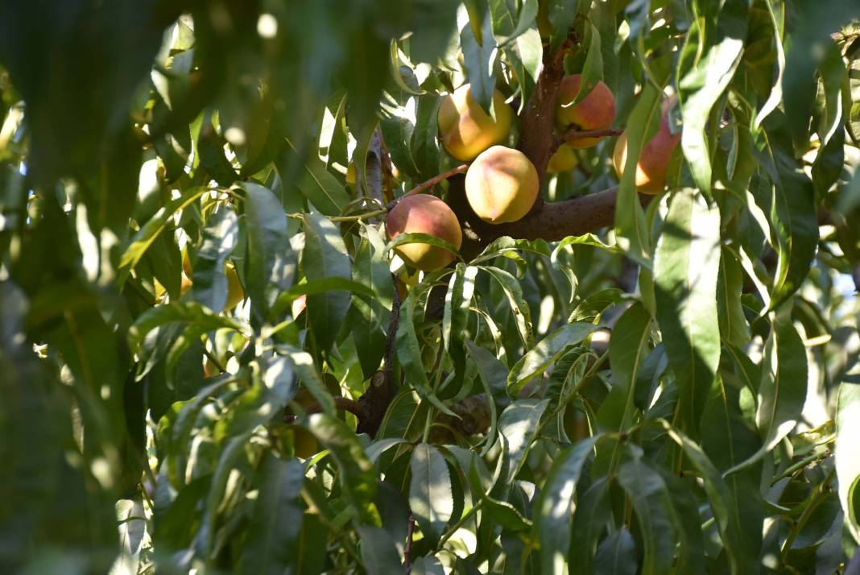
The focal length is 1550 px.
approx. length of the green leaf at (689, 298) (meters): 0.15
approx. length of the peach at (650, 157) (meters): 0.08
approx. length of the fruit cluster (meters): 0.25
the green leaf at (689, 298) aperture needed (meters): 0.04
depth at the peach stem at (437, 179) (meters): 1.31
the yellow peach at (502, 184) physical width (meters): 0.06
